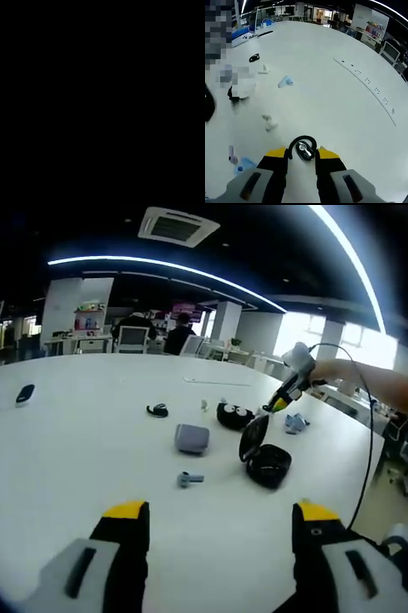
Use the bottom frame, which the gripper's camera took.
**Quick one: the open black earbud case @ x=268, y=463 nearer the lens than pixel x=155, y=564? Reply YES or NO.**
NO

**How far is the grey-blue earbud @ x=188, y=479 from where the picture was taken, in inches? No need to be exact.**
~7 in

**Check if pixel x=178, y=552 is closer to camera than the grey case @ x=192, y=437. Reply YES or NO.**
YES

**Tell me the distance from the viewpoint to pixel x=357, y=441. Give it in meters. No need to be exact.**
~0.41 m

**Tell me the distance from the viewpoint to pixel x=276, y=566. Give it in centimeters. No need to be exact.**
~10 cm

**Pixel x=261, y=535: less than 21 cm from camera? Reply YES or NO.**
YES

